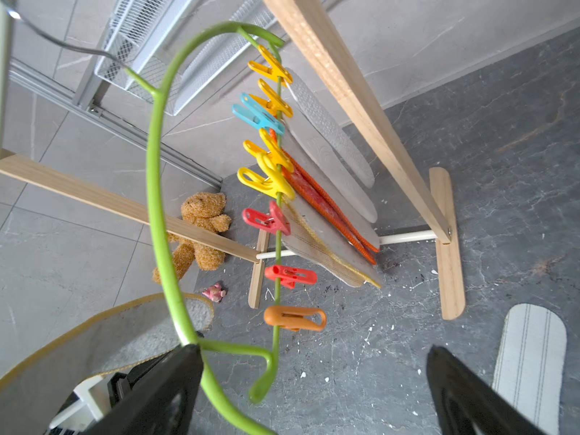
[request] Does shifting the gripper rightward move it away from the orange clip at (280, 316)? (yes/no)
[reply] Yes.
[request] How should the gripper move laterally to line up with the red clip at (292, 275): to the right or to the left?
[reply] Left.
